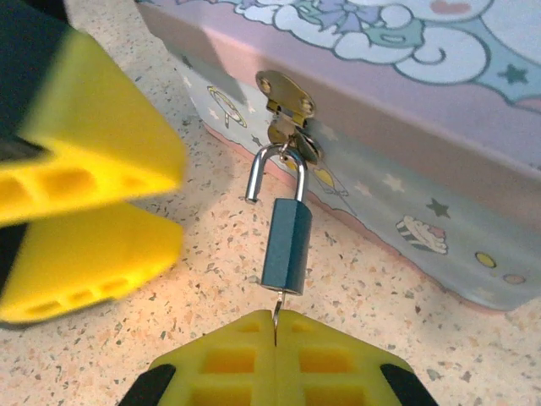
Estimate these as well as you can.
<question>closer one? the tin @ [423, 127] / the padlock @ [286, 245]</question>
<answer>The tin.</answer>
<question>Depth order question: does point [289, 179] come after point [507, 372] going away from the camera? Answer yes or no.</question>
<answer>Yes.</answer>
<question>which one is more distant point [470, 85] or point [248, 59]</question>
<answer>Point [248, 59].</answer>
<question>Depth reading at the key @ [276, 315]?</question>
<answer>~88 mm.</answer>
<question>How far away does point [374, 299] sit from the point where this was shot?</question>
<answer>~124 mm.</answer>
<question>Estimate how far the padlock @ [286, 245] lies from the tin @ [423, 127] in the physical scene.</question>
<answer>~46 mm.</answer>
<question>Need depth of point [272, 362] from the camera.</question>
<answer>~65 mm.</answer>
